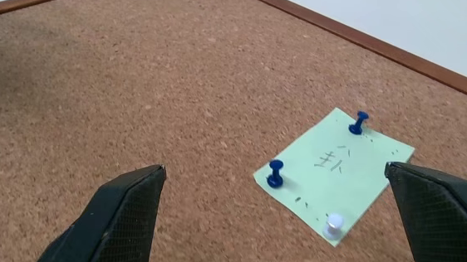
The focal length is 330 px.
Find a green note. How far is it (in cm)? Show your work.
Location: (335, 164)
Edge pixels: (299, 137), (376, 199)
Size in pixels = √((376 − 299)² + (199 − 137)²) = 99 px
Real size ≈ 5.1 cm
Depth = focal length × real size ÷ size in pixels = 330 × 5.1 ÷ 99 = 17.0 cm
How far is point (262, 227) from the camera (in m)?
0.14
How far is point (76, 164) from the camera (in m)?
0.16
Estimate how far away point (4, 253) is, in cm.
12.9
